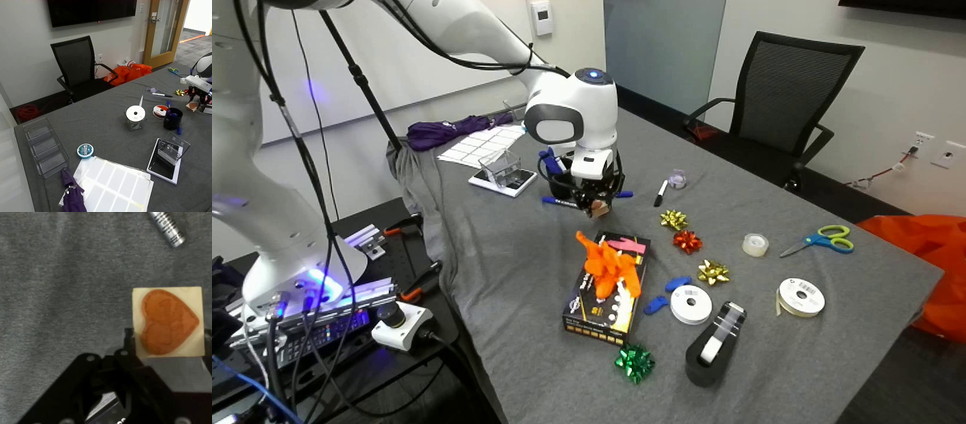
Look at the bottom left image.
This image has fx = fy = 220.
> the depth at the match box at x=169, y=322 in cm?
14.8 cm
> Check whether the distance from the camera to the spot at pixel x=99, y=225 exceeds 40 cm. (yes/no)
no
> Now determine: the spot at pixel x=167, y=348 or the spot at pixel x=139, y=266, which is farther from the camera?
the spot at pixel x=139, y=266
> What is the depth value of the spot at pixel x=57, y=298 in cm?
22.9 cm
